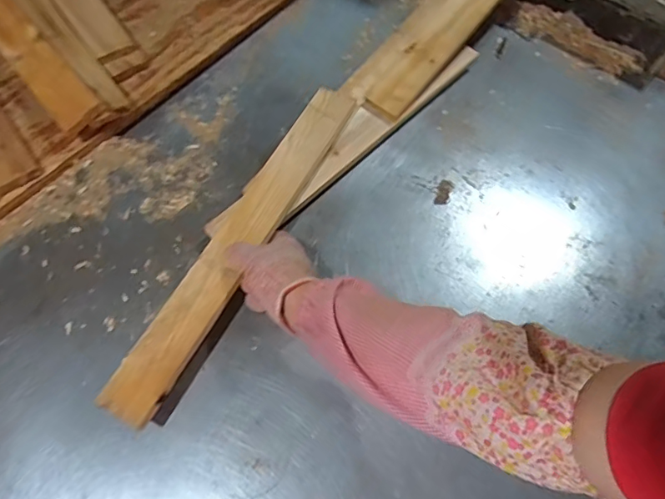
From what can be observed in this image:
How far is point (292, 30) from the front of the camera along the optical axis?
0.78 m

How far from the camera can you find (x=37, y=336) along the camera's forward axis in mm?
570

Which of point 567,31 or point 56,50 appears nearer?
point 56,50

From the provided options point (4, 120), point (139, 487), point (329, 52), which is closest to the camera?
point (139, 487)

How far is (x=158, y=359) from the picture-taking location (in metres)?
0.52

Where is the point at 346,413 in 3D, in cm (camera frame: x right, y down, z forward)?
(1.6, 18.4, 55.2)

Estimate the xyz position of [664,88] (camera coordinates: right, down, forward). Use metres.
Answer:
(0.499, -0.241, 0.740)

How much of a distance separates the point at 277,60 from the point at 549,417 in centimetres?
65.1

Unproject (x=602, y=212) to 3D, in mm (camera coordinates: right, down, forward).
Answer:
(359, -49, 654)

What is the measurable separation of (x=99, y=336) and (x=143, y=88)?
1.212 ft

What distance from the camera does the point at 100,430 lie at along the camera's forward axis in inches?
21.01

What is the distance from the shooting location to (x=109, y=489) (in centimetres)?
51.6

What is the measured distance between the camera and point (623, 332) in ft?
1.92

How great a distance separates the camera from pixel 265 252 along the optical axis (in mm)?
526

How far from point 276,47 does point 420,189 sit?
32.6 centimetres

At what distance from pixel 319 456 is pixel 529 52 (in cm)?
67.2

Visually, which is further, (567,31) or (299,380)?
(567,31)

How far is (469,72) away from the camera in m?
0.77

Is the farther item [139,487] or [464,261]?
[464,261]

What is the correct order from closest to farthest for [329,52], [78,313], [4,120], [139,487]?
[139,487] → [78,313] → [4,120] → [329,52]

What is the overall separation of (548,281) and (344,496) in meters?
0.35

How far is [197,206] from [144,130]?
14.8 centimetres

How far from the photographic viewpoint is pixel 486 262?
0.63 metres
